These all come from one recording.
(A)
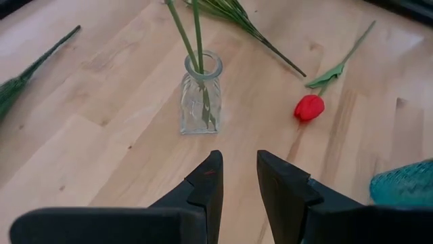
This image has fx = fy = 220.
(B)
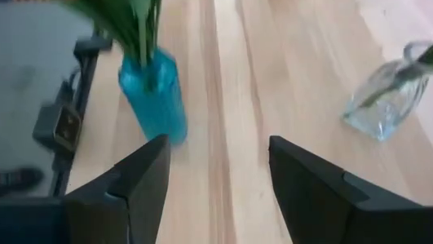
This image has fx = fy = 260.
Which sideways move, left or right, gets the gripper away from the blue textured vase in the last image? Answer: right
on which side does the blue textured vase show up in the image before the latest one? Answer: right
